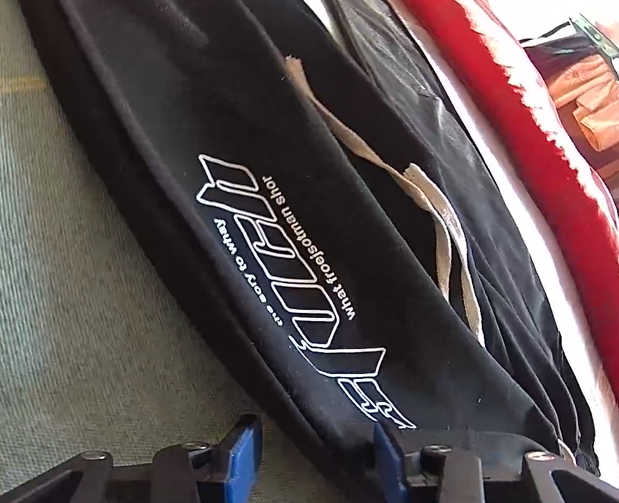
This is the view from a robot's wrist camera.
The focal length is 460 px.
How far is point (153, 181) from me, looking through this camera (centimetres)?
Around 15.3 centimetres.
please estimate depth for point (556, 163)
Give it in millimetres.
Roughly 668 millimetres from the viewpoint.
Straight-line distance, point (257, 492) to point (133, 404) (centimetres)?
About 5.6 centimetres, straight-line.
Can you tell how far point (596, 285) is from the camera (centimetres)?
That's 65.2 centimetres.
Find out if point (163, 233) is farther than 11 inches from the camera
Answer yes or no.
no
